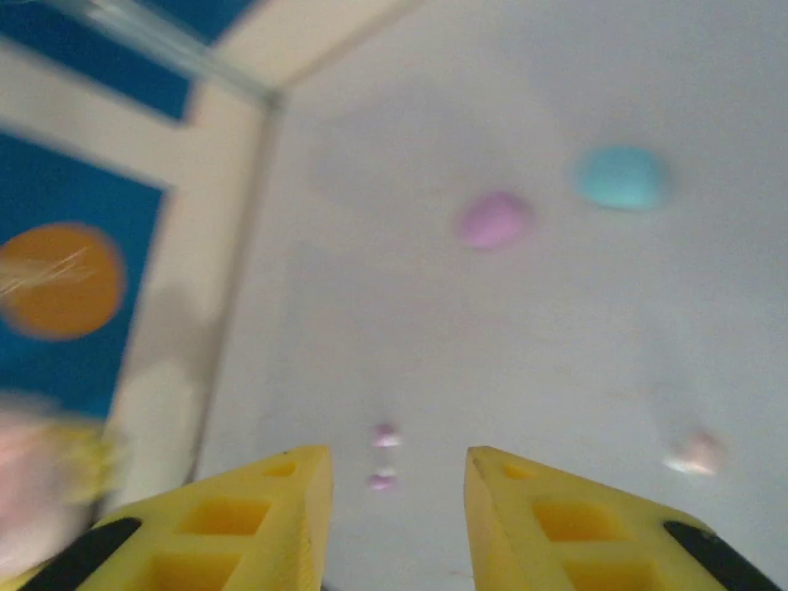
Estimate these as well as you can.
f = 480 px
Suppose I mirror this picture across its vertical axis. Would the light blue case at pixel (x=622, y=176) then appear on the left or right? left
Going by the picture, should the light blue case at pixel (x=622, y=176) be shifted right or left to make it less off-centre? left
